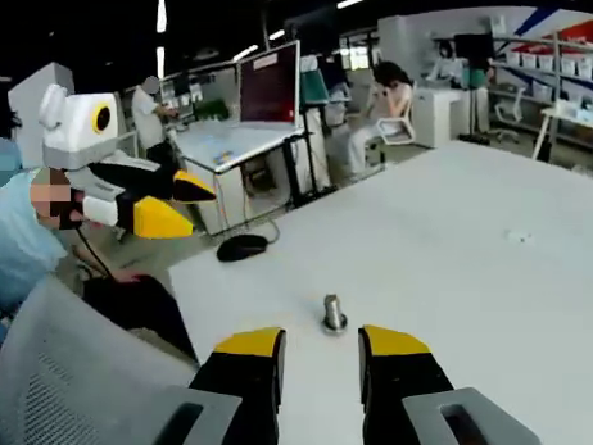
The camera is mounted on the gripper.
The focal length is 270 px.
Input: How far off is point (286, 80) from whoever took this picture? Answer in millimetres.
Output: Around 651mm.
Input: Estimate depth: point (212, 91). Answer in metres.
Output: 4.421m, roughly.
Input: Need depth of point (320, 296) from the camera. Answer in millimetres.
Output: Close to 424mm.
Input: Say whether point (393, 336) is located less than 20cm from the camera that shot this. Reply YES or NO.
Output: YES
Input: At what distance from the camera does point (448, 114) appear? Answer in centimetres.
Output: Maybe 313.3cm.
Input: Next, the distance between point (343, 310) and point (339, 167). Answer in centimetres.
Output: Looks like 227.8cm.
